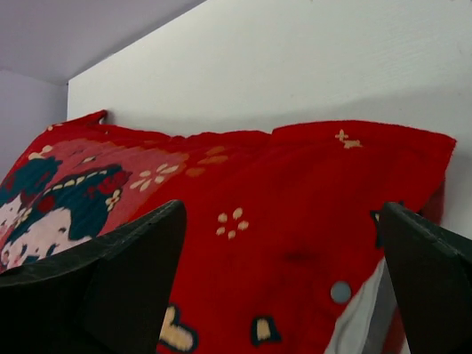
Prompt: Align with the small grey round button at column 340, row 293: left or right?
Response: Right

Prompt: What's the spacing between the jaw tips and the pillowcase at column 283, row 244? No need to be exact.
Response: 0.09 m

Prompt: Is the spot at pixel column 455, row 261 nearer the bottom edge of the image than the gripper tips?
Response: Yes

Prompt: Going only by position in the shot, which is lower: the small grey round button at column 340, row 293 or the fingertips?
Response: The small grey round button at column 340, row 293

